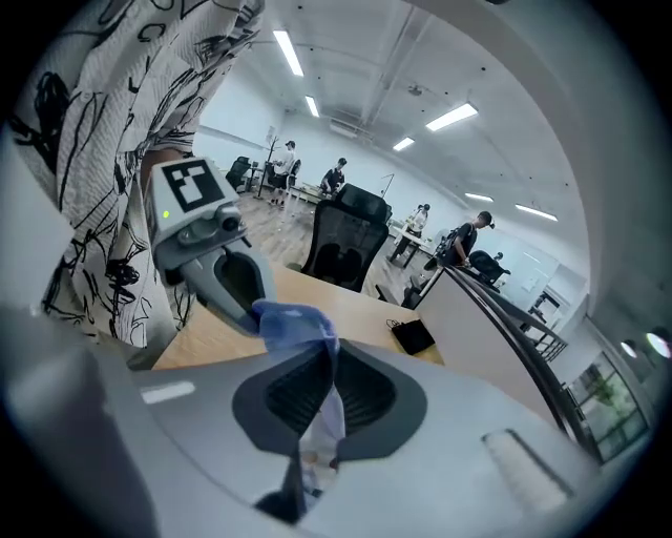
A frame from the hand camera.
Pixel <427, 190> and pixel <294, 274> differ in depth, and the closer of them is pixel <294, 274>.
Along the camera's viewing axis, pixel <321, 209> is 0.97 meters out.
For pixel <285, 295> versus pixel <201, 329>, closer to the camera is pixel <201, 329>.
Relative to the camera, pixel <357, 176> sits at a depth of 4.72 meters.
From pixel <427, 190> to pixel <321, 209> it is 5.33 meters.
